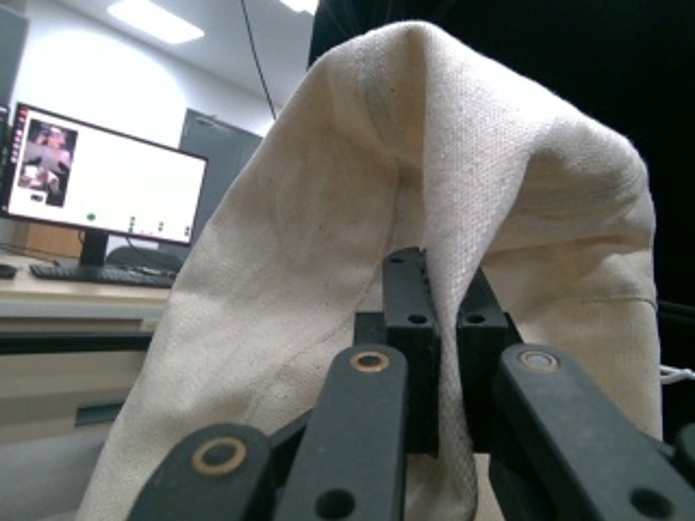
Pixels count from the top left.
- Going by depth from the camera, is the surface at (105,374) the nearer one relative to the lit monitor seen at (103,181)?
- Yes
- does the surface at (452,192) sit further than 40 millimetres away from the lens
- Yes
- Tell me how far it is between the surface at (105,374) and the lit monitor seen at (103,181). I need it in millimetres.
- 647 millimetres
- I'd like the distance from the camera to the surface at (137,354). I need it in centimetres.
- 146.0 centimetres
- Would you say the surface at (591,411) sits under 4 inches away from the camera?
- Yes
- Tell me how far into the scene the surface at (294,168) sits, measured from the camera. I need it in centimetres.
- 16.0 centimetres
